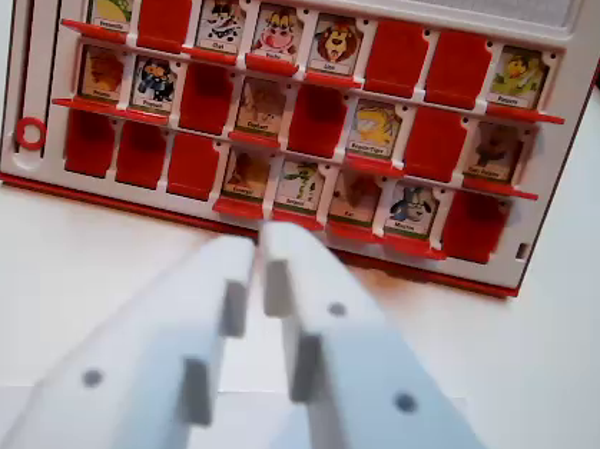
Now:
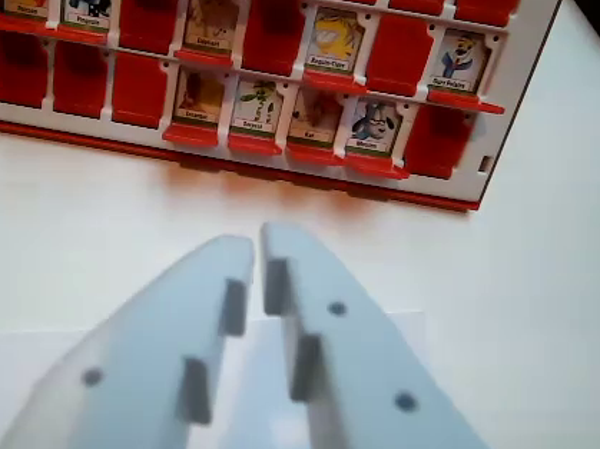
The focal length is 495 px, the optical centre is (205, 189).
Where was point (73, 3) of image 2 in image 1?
[141, 89]
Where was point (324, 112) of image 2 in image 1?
[363, 193]
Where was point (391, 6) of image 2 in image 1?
[426, 100]
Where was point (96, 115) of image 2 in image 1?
[153, 186]
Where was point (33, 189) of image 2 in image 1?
[91, 251]
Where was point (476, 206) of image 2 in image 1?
[514, 293]
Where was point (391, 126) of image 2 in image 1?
[428, 210]
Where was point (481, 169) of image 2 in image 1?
[519, 256]
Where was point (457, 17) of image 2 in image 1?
[489, 112]
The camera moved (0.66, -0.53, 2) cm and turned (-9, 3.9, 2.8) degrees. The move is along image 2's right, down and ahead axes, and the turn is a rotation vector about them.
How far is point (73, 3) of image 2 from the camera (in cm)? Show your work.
Match in image 1: (141, 89)
Lens distortion: small
With the camera's turn undone = (141, 89) rotated by (9, -3.9, -2.8) degrees = (95, 7)
Disparity in x = 95 - 73 = 22 px
Pixels from centre = 95 - 205 = -110 px
Depth = (focal length × move right - pixels from centre × move ahead) / disparity = (495 × 0.66 - (-110) × 2) / 22 = (326.7 - (-220)) / 22 = 546.7 / 22 = 24.9 cm
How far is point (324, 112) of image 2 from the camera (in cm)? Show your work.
Match in image 1: (363, 193)
Lens distortion: small
With the camera's turn undone = (363, 193) rotated by (9, -3.9, -2.8) degrees = (326, 108)
Disparity in y = 108 - 112 = -4 px, too small to triangulate
Depth by eye ≈ 26.0 cm
